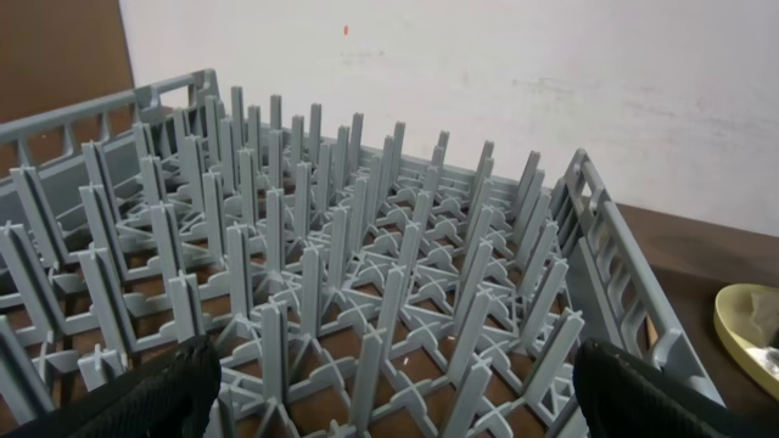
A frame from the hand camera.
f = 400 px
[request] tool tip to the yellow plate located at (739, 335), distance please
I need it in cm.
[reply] 41.1 cm.
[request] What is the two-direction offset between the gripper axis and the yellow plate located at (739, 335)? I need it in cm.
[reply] 31.3 cm right and 17.6 cm down.
